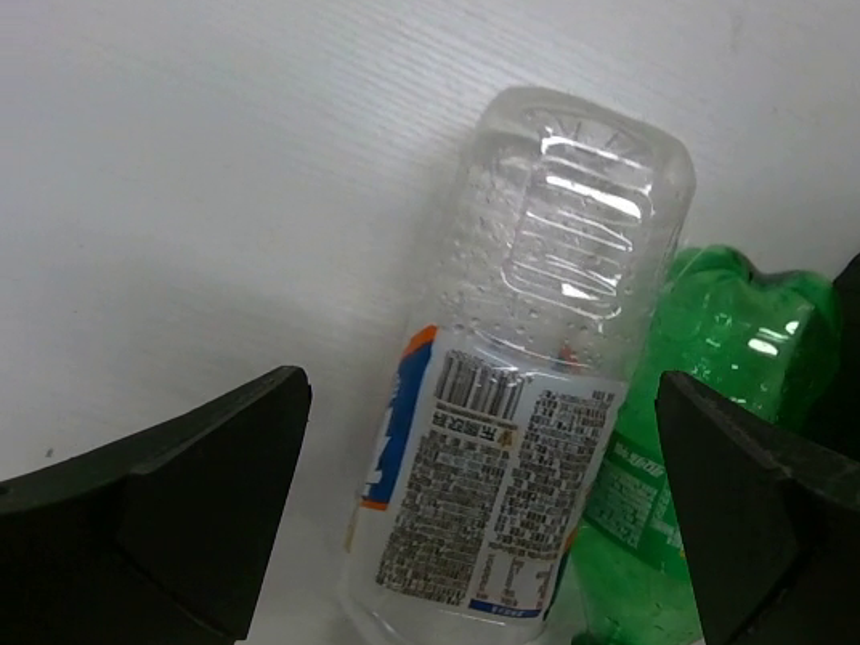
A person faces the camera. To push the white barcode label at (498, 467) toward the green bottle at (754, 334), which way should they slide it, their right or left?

left

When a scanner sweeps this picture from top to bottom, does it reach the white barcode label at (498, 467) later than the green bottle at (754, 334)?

yes

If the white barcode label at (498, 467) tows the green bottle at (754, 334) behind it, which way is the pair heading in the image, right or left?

left

